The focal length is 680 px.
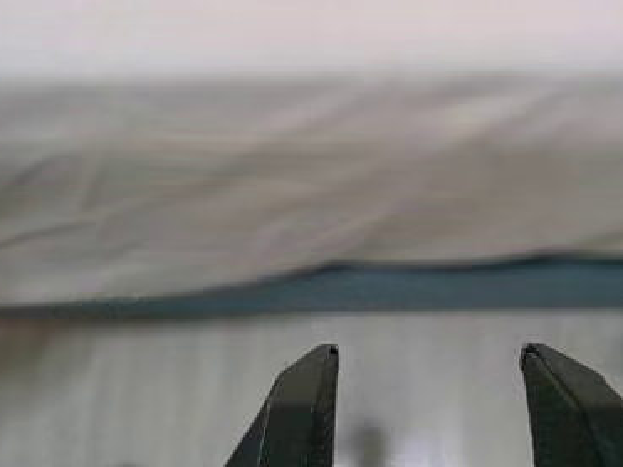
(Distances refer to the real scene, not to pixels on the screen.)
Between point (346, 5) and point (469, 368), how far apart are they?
0.48 m

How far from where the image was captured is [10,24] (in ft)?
1.19

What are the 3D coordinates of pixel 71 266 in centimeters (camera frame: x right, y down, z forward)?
(-17.0, 2.4, 49.7)

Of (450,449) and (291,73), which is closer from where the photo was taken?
(291,73)

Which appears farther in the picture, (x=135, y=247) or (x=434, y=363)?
(x=434, y=363)

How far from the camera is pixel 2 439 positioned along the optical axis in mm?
789

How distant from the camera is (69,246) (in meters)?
0.47

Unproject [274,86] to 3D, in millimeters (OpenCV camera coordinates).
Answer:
(-18, -72, 346)

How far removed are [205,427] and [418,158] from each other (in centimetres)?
45.5

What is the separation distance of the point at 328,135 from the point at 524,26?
0.11 metres

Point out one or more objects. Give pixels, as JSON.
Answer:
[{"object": "dark frame strip", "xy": [533, 284]}]

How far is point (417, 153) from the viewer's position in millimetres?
381

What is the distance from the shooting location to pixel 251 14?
0.35 metres

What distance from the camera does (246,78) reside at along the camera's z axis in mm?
344

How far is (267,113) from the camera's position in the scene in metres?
0.36

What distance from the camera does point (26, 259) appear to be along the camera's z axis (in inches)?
19.22

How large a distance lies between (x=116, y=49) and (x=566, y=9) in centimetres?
22.2

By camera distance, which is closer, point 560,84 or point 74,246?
point 560,84
